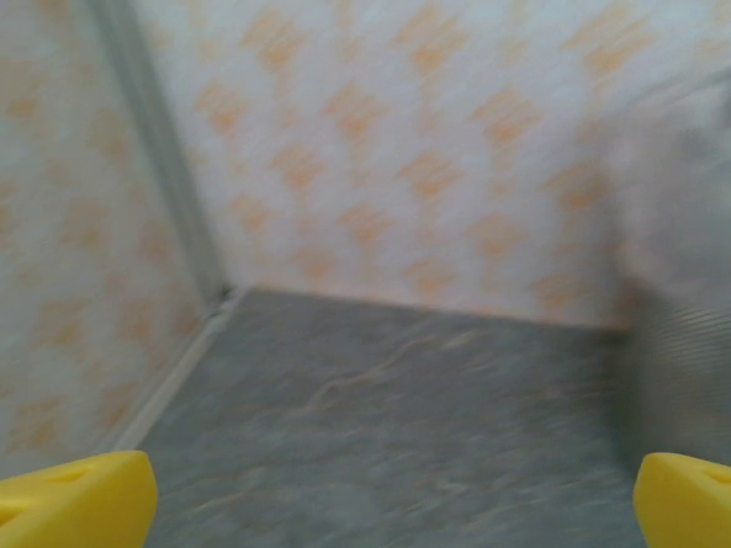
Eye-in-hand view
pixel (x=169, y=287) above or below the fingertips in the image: above
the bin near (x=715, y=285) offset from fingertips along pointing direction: 15.6 cm
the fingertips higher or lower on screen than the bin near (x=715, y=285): lower
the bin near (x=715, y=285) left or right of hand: right
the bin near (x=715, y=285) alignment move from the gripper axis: right: 16.3 cm, then down: 2.9 cm
